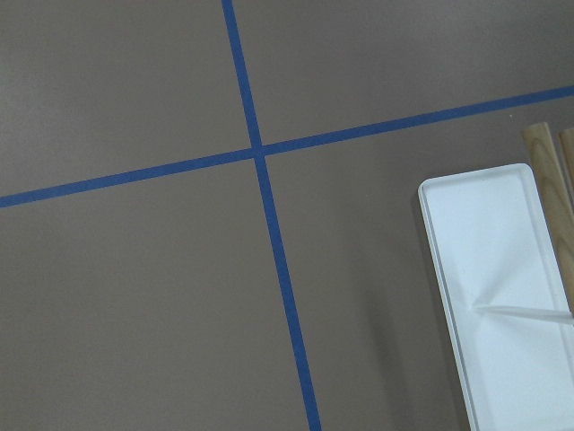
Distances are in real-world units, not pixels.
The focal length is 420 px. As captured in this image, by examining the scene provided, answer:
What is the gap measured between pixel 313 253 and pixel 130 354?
0.181m

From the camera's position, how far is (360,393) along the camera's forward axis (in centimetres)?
35.9

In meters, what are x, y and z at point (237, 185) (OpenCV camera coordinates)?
(-0.046, -0.030, 0.384)

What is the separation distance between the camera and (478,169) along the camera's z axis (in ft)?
1.282

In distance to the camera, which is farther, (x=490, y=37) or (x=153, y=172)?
(x=490, y=37)

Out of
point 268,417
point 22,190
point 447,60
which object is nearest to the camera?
point 268,417

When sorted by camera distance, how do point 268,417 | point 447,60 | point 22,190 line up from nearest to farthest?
point 268,417, point 22,190, point 447,60

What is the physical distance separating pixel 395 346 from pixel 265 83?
270 mm

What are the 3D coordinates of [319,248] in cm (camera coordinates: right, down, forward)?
(2.9, 2.7, 37.7)

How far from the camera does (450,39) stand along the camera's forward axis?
1.345 feet

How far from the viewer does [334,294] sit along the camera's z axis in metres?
0.371

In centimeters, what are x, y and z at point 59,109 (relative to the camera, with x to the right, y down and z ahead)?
(-21.4, -10.2, 39.2)

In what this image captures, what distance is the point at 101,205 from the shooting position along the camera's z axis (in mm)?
379

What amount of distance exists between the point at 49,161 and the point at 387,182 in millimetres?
312

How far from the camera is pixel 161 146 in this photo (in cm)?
38.8

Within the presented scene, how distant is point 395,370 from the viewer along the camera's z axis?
0.362 meters

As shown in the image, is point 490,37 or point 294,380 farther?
point 490,37

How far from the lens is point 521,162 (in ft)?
1.286

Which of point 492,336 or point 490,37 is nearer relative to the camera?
point 492,336

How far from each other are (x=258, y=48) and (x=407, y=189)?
196 millimetres

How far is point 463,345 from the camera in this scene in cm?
36.4

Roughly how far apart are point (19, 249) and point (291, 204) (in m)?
0.247

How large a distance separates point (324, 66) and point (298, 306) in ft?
0.749
